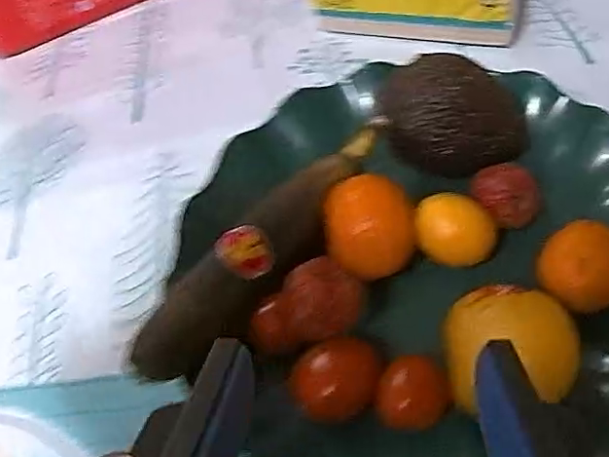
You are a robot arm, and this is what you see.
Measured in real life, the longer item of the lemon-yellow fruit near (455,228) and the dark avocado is the dark avocado.
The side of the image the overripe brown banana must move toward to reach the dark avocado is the right.
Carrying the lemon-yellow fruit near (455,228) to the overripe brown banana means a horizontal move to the left in the frame.
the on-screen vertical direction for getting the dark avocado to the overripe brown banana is down
